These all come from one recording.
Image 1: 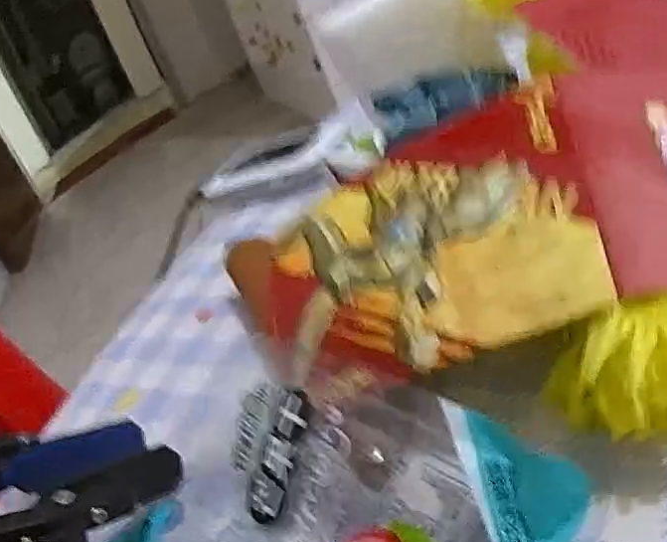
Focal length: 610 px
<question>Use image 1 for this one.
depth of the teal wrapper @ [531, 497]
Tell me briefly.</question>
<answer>Somewhere near 131 mm.</answer>
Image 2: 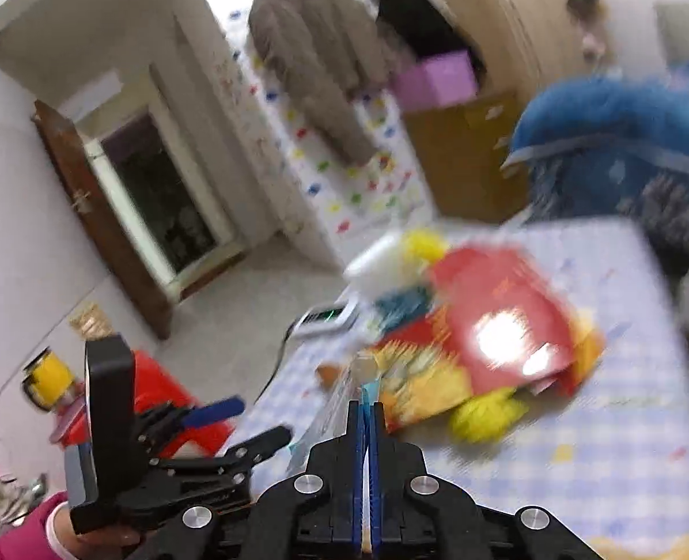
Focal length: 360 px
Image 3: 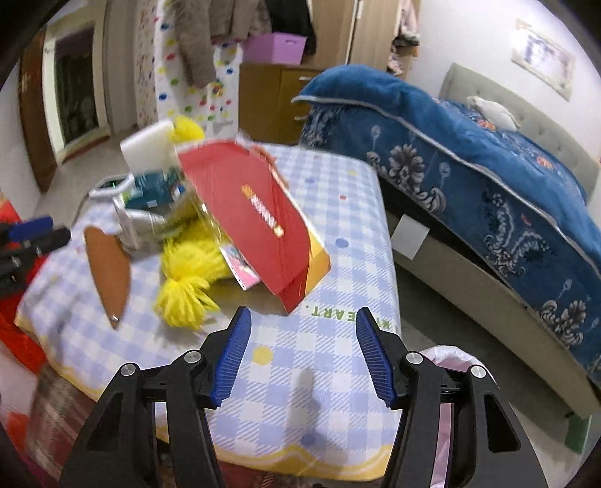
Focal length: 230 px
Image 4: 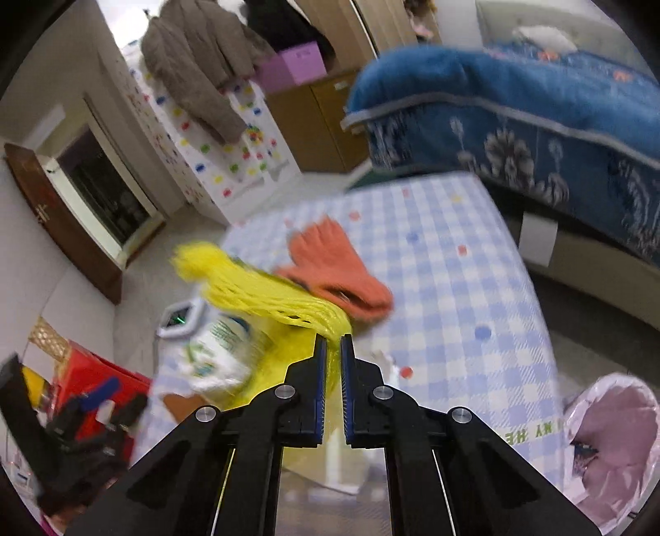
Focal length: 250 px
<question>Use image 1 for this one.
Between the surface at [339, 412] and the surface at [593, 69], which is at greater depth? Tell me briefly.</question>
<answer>I'd go with the surface at [339, 412].</answer>
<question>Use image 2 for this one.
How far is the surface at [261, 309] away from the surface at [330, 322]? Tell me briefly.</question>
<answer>~1643 mm</answer>
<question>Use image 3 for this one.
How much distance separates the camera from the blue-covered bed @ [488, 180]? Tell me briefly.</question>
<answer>Estimated at 332 mm.</answer>
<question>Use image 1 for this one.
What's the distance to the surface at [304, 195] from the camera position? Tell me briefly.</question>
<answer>Close to 345 mm.</answer>
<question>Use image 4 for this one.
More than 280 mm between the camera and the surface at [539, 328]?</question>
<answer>No.</answer>
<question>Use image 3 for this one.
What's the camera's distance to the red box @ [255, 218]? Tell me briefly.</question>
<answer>Somewhere near 179 mm.</answer>
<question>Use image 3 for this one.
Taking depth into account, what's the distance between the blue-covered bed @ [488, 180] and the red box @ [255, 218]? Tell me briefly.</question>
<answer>Somewhere around 447 mm.</answer>
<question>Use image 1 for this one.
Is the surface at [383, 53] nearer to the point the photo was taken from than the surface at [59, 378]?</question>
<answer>Yes.</answer>
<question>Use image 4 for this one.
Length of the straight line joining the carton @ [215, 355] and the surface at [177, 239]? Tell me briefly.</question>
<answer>2131 mm or so.</answer>
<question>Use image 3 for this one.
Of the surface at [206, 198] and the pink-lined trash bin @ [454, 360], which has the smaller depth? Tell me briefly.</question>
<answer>The surface at [206, 198] sits closer.</answer>
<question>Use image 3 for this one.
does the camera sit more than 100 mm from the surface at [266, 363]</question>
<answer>Yes.</answer>
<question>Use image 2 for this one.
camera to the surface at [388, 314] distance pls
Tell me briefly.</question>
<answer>About 360 mm.</answer>
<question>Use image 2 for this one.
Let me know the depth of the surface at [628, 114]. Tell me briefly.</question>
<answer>Maybe 379 mm.</answer>
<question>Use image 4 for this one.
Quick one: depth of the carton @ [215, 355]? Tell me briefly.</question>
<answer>Around 206 mm.</answer>
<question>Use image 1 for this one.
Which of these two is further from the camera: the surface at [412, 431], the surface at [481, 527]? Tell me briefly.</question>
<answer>The surface at [412, 431] is more distant.</answer>
